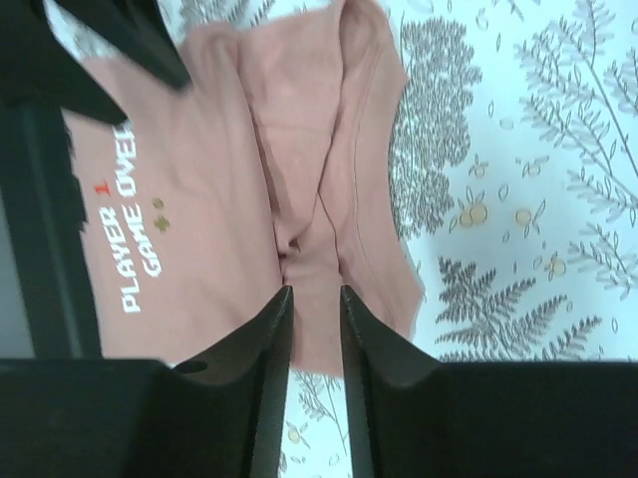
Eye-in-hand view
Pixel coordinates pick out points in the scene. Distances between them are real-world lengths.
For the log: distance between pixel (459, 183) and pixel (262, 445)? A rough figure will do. 8 inches
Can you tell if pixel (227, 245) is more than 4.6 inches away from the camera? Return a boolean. True
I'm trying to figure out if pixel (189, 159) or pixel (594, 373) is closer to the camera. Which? Pixel (594, 373)
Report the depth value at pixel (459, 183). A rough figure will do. 9 inches
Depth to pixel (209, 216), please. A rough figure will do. 11 inches
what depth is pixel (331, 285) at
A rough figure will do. 11 inches
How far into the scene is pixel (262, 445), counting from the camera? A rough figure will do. 3 inches
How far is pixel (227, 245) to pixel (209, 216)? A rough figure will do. 1 inch
